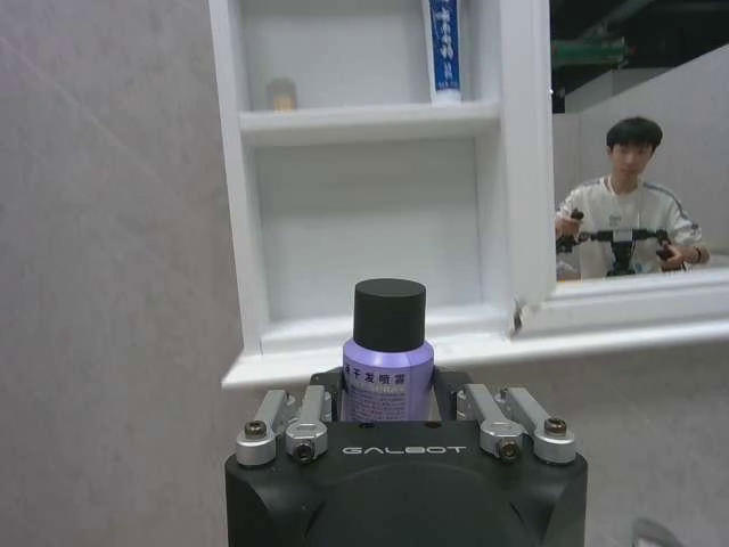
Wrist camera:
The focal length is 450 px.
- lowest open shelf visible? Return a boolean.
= True
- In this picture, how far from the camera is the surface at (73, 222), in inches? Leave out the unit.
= 19.8
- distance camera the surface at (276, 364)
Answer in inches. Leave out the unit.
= 16.9
